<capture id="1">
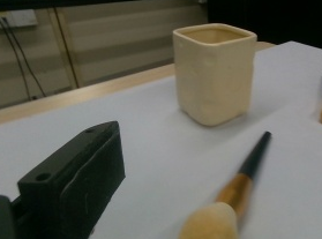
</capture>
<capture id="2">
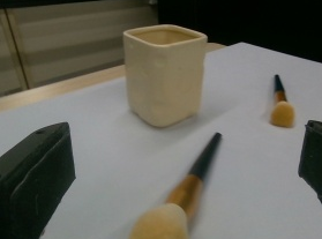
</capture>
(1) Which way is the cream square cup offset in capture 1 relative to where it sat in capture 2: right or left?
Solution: right
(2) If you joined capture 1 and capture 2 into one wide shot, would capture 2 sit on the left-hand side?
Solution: no
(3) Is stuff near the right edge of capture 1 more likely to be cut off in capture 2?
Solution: no
